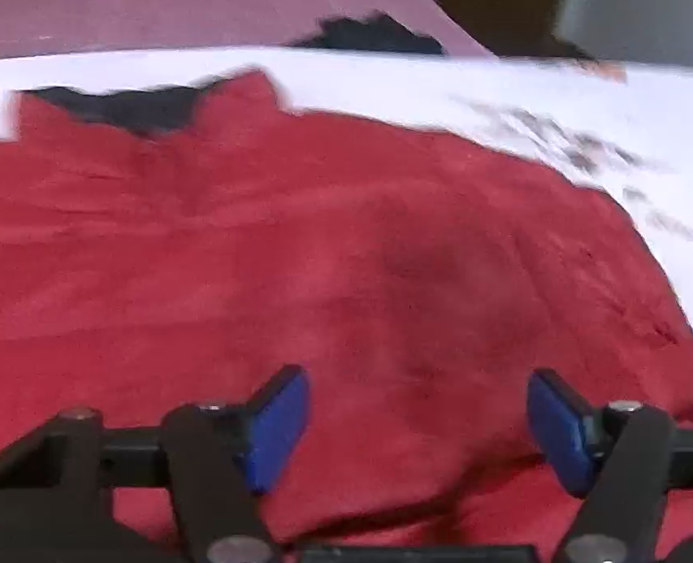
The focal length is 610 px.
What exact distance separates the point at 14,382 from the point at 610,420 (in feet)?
0.626

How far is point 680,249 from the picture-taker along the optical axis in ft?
1.276

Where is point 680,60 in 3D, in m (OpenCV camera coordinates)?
(1.527, -1.015, 2.345)

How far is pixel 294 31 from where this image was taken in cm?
120.7

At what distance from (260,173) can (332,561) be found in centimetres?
25.8

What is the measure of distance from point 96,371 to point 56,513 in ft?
0.460

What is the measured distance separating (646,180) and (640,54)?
2.660 metres

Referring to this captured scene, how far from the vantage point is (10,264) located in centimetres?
23.2

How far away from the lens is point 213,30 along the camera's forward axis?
1176 millimetres

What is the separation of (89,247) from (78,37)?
111.7 cm

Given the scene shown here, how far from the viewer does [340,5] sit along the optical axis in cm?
139.2

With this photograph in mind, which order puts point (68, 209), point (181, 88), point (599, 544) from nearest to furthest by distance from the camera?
point (599, 544) → point (68, 209) → point (181, 88)

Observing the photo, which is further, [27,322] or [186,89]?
[186,89]

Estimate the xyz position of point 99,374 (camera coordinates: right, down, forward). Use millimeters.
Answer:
(-89, 34, 202)

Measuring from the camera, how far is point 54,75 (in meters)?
0.436

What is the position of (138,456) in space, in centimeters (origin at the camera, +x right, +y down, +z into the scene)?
(-3.5, 2.9, 9.3)

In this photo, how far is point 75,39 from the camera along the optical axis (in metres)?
1.121

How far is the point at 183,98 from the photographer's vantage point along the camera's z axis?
1.186 feet

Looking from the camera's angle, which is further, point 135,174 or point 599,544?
point 135,174

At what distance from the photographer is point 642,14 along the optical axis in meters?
2.526

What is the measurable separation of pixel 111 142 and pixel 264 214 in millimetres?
107

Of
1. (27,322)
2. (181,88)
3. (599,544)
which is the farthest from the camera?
(181,88)

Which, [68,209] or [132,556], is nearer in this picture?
[132,556]
